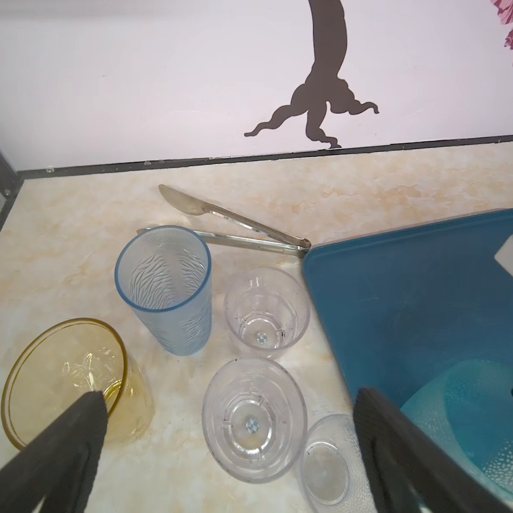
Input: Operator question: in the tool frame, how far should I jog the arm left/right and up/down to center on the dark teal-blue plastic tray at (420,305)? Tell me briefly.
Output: Shift 24.4 cm to the right and 13.7 cm down.
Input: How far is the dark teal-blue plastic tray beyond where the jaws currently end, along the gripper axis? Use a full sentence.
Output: The approach depth from the fingertips to the dark teal-blue plastic tray is about 22.7 cm.
